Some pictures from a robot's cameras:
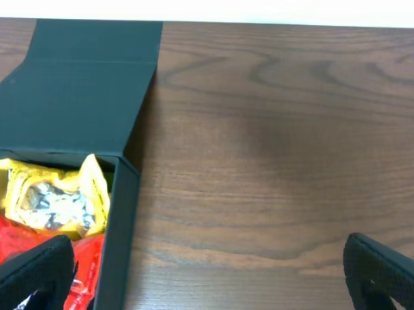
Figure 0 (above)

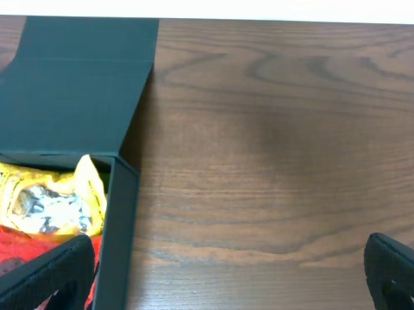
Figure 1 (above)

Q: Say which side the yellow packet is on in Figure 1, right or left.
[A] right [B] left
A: B
